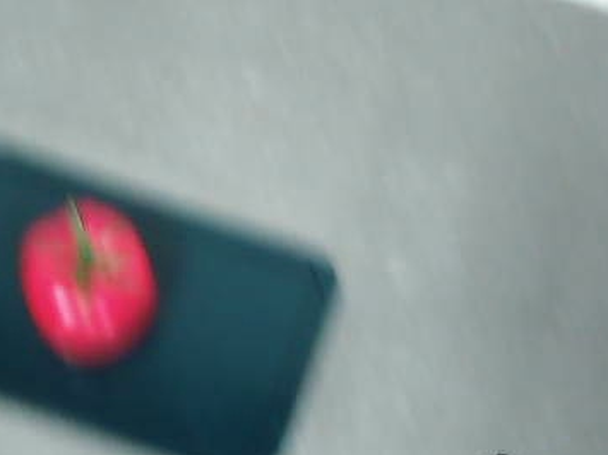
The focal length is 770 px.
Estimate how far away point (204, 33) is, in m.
0.566
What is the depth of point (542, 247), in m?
0.527
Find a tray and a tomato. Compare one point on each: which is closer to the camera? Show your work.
Tray: pixel (223, 353), depth ≈ 48.3 cm
Tomato: pixel (88, 283), depth ≈ 42.4 cm
Comparison: 42.4 < 48.3
Answer: tomato
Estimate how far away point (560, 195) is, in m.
0.542
